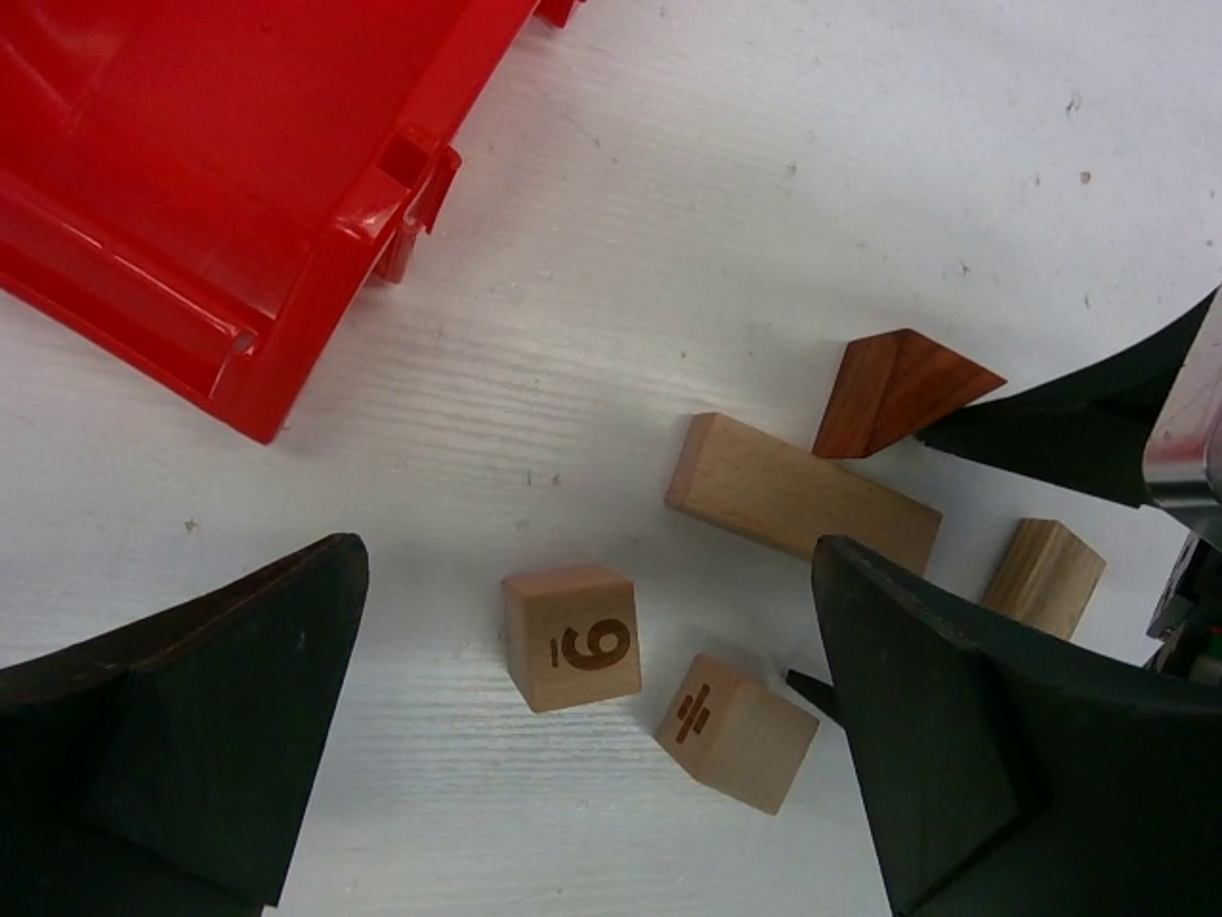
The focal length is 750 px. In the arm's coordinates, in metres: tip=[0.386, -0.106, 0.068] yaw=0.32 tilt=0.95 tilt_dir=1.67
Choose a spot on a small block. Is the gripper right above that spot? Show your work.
Small block: pixel (569, 619)
Going straight down, the gripper lands at: (526, 567)
Offset right in the picture ≈ 0.007 m
Offset up in the picture ≈ -0.012 m
Picture right, in the arm's axes = (cos(yaw), sin(yaw)) = (cos(0.32), sin(0.32)) = (0.949, 0.315)
Picture up, in the arm's axes = (-sin(yaw), cos(yaw)) = (-0.315, 0.949)
Move = offset right × picture right + offset up × picture up = 0.007 × (0.949, 0.315) + (-0.012) × (-0.315, 0.949) = (0.010, -0.009) m
Target = tip + move = (0.386, -0.106) + (0.010, -0.009) = (0.396, -0.115) m
Length of the move = √(0.010² + (-0.009)²) = 0.013 m
Lined up (within 0.02 m)? 0.013 < 0.02, so yes
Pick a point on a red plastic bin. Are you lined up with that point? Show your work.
Red plastic bin: pixel (218, 161)
Going straight down, the gripper lands at: (526, 567)
Offset right in the picture ≈ -0.080 m
Offset up in the picture ≈ 0.101 m
Picture right, in the arm's axes = (cos(yaw), sin(yaw)) = (cos(0.32), sin(0.32)) = (0.949, 0.315)
Picture up, in the arm's axes = (-sin(yaw), cos(yaw)) = (-0.315, 0.949)
Move = offset right × picture right + offset up × picture up = -0.080 × (0.949, 0.315) + 0.101 × (-0.315, 0.949) = (-0.108, 0.071) m
Target = tip + move = (0.386, -0.106) + (-0.108, 0.071) = (0.278, -0.035) m
Length of the move = √((-0.108)² + 0.071²) = 0.129 m
Lined up (within 0.02 m)? 0.129 ≥ 0.02, so no
